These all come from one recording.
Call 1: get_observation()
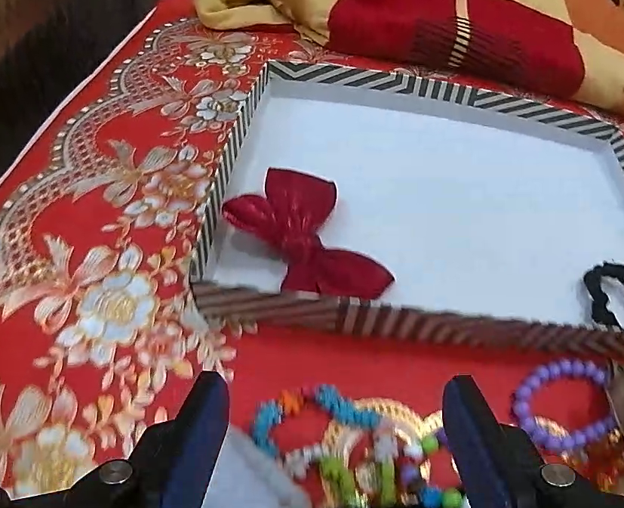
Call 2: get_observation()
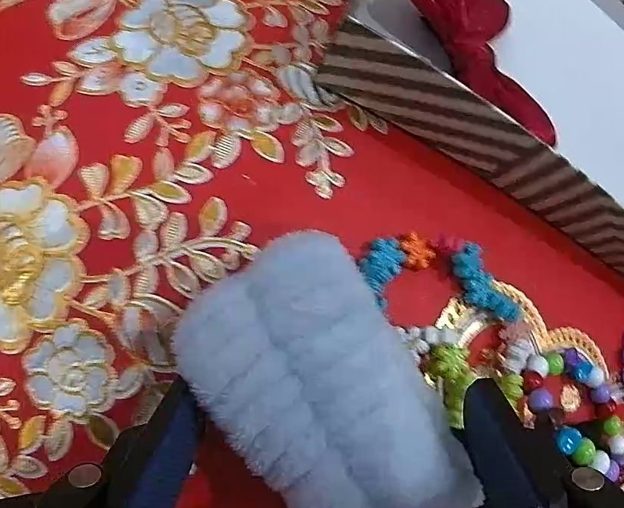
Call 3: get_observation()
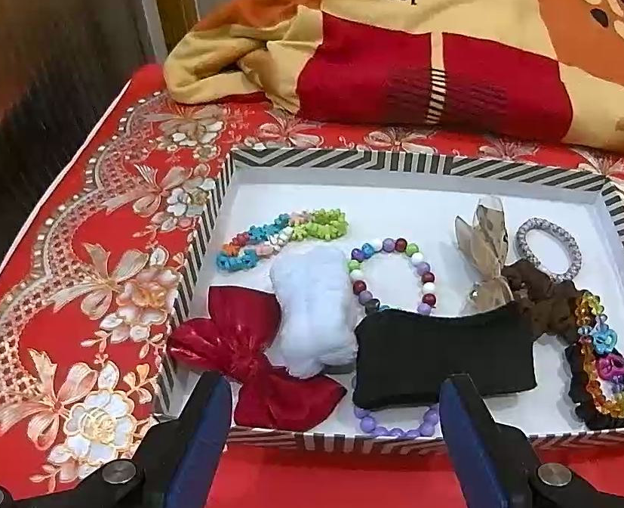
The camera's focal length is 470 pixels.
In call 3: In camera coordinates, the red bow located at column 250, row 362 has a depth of 10 in.
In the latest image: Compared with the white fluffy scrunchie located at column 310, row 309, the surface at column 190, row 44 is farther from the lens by 9 in.
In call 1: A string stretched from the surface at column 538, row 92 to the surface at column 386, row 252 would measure 12 in.
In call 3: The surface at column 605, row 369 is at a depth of 10 in.
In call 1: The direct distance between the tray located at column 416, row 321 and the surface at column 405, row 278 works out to 2 in.
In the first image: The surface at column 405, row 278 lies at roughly 11 in from the camera.
